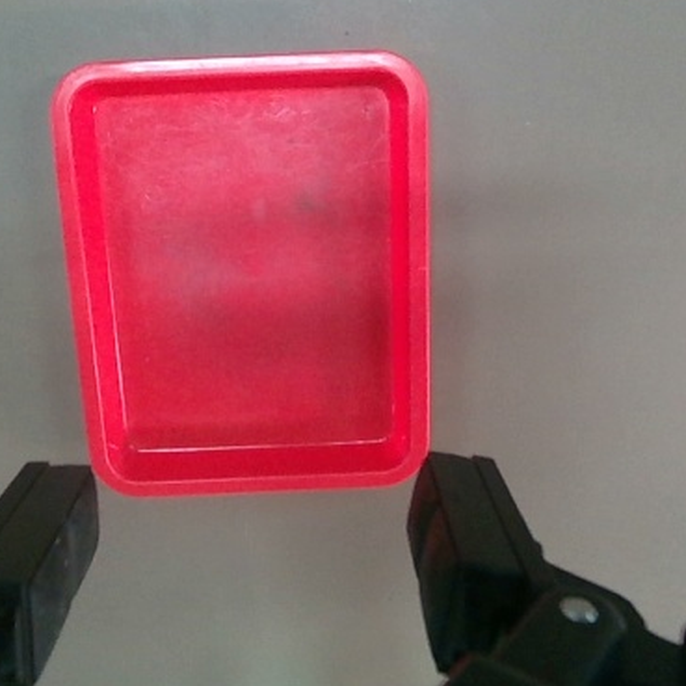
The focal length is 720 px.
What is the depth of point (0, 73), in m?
0.522
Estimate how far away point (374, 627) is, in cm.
62.8
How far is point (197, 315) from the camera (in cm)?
56.3
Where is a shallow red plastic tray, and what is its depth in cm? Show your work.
Position in the image: (246, 196)
Edges: (237, 59), (255, 490)
Apparent size = √((255 − 237)² + (490 − 59)²) = 431 px
Actual size ≈ 32.6 cm
Depth = focal length × actual size ÷ apparent size = 720 × 32.6 ÷ 431 = 54.5 cm
